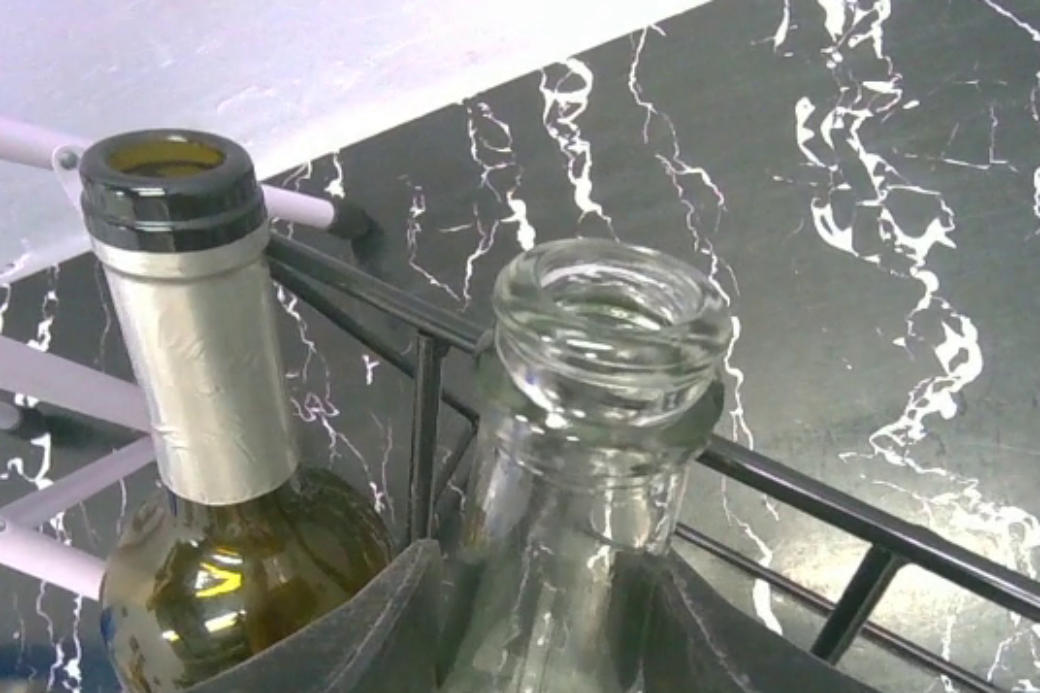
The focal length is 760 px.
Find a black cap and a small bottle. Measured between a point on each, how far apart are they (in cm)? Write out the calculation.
Black cap: at (163, 191), depth ≈ 11.9 cm
Small bottle: at (249, 542), depth ≈ 16.4 cm
Offset across the image ≈ 6.0 cm
Depth offset = 16.4 − 11.9 = 4.5 cm
Distance = √(offset across the image² + depth offset²) = √(6.0² + 4.5²) = 7.5 cm
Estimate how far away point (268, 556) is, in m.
0.167
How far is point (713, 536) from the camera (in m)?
0.316
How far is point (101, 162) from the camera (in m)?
0.120
